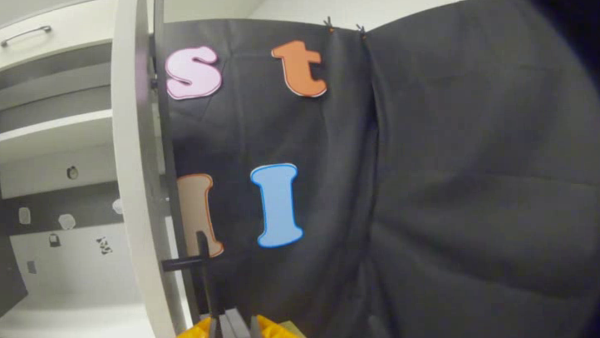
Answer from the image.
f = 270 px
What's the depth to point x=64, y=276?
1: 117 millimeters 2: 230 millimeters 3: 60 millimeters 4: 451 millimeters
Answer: 4: 451 millimeters
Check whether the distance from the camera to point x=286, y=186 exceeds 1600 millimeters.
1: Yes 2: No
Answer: 2: No
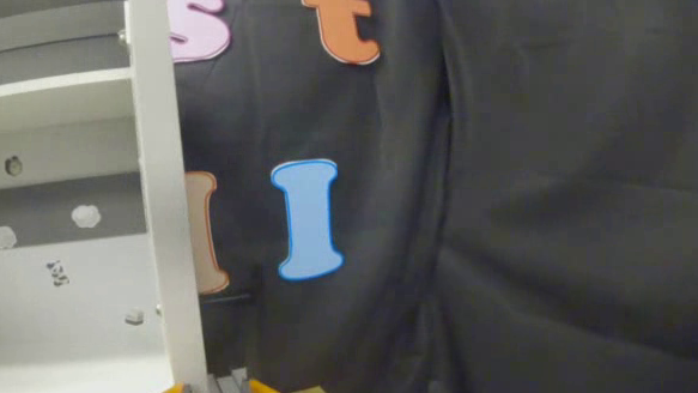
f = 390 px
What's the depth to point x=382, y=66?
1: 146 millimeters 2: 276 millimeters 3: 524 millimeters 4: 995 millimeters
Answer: 4: 995 millimeters
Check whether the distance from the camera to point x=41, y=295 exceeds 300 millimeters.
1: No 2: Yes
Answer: 2: Yes
